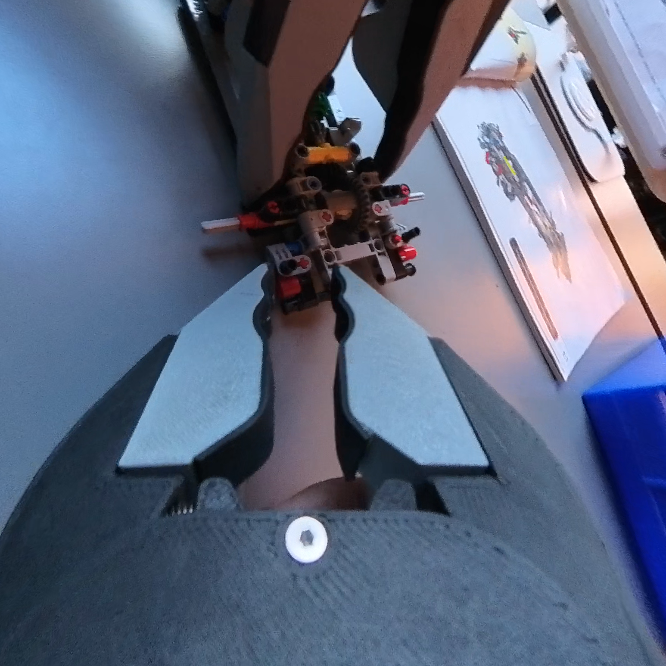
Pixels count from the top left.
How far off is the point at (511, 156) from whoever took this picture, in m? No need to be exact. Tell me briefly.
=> The depth of the point at (511, 156) is 0.32 m.
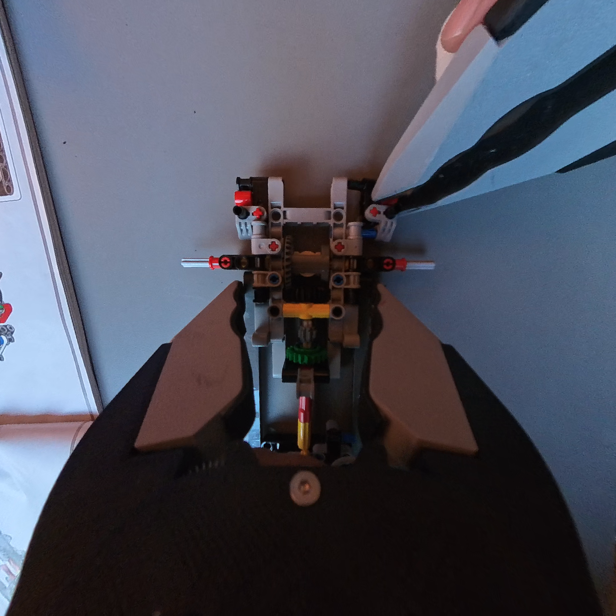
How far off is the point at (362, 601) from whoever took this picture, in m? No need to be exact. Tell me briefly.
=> The depth of the point at (362, 601) is 0.04 m.
